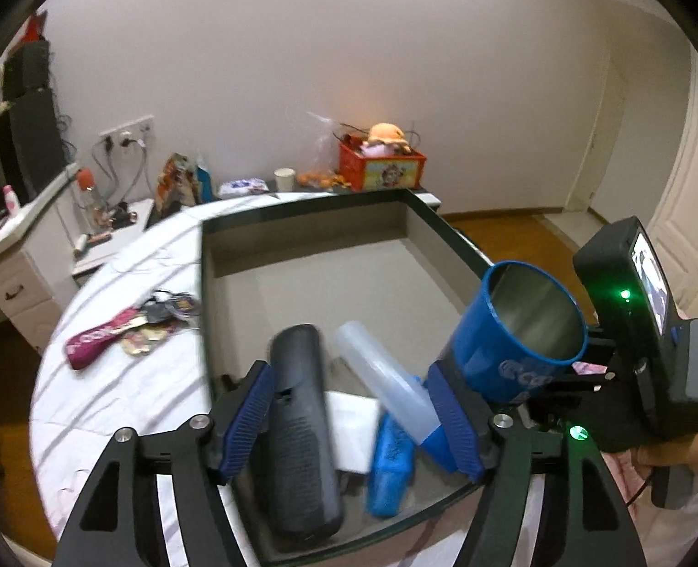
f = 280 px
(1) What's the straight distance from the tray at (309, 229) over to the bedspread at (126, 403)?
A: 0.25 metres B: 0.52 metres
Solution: A
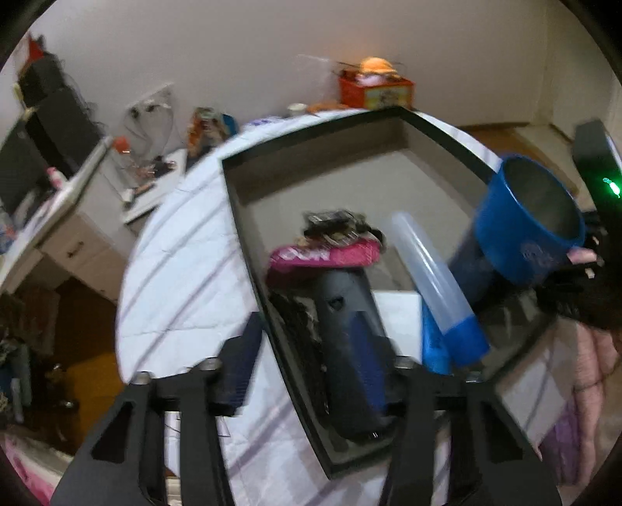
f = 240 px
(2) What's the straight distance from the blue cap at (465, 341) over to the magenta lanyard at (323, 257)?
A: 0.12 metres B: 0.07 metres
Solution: A
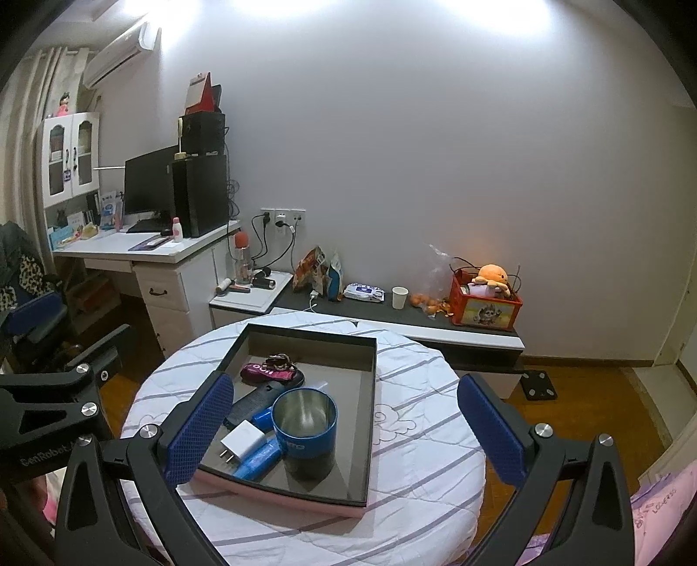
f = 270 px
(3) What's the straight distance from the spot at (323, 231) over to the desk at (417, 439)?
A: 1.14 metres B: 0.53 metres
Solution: A
